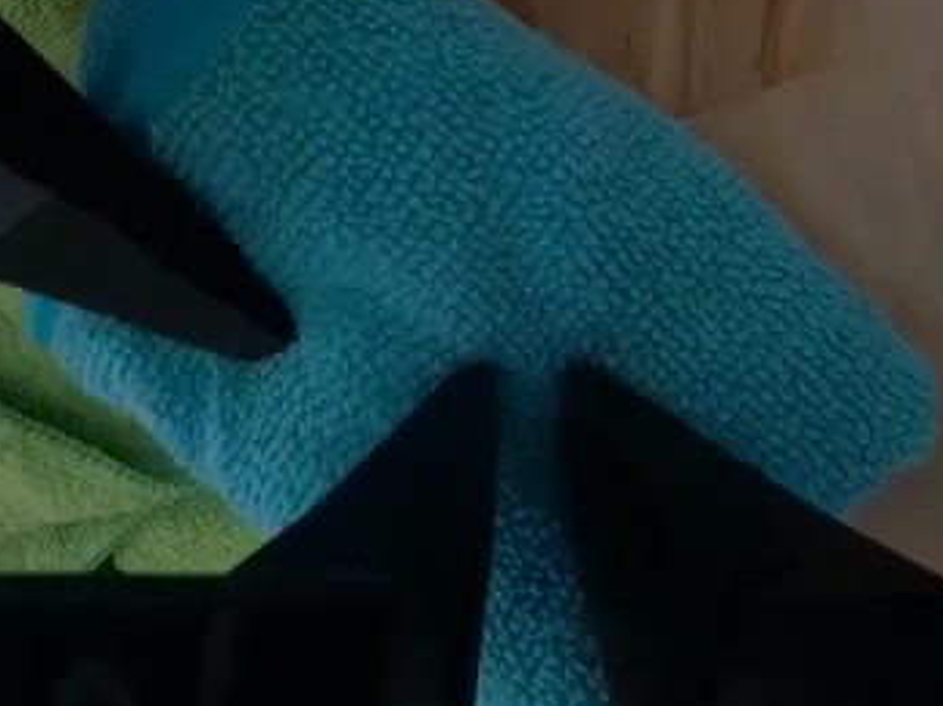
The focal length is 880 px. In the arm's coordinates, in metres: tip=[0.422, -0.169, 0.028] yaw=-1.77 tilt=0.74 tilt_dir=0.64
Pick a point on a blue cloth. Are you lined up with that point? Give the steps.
Blue cloth: at (485, 215)
Going straight down, the gripper lands at: (545, 416)
Gap right in the image ≈ 0.000 m
Gap up in the image ≈ 0.024 m
Image right, in the arm's axes = (cos(yaw), sin(yaw)) = (cos(-1.77), sin(-1.77)) = (-0.198, -0.980)
Image up, in the arm's axes = (-sin(yaw), cos(yaw)) = (0.980, -0.198)
Move = gap right * image right + gap up * image up = 0.000 * (-0.198, -0.980) + 0.024 * (0.980, -0.198) = (0.024, -0.005) m
New position = tip + move = (0.422, -0.169) + (0.024, -0.005) = (0.446, -0.174) m
Distance to move = sqrt(0.024^2 + (-0.005)^2) = 0.025 m
Lined up (within 0.02 m)? 0.025 >= 0.02, so no
